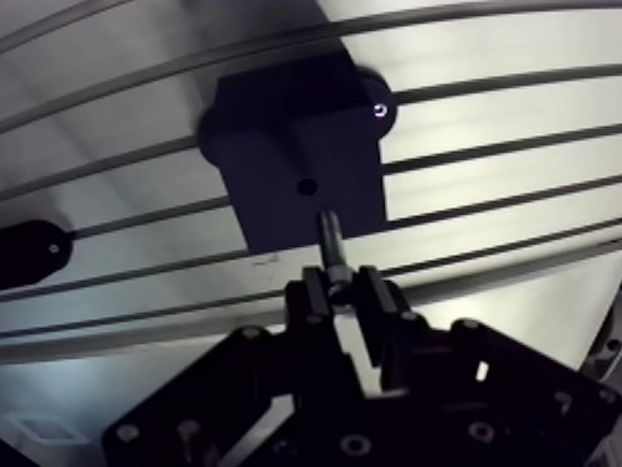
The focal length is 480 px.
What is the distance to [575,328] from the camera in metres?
0.451

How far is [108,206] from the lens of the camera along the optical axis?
30.6 cm

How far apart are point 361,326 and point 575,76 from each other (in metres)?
0.239

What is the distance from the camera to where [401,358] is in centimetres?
12.3

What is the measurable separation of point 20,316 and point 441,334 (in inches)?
15.51

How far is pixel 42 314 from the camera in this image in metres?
0.376

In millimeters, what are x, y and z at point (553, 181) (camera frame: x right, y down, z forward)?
(186, -39, 329)

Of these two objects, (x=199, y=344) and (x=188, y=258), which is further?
(x=199, y=344)

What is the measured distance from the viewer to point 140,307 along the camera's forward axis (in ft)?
1.242

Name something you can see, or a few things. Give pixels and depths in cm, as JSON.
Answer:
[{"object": "bolt", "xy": [330, 236], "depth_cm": 19.5}, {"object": "slotted table", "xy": [500, 149], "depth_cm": 31.0}, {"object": "small black holder", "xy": [18, 252], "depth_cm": 30.4}]

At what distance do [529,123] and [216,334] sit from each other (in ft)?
0.987

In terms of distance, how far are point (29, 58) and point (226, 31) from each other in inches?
4.62

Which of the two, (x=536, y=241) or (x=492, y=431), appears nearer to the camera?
(x=492, y=431)

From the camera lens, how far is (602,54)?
0.259m

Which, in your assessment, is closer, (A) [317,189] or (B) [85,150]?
(A) [317,189]

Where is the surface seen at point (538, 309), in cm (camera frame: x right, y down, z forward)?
(22.0, 7.2, 41.7)

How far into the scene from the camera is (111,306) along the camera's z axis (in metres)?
0.375

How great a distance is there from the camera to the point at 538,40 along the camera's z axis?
0.253 metres
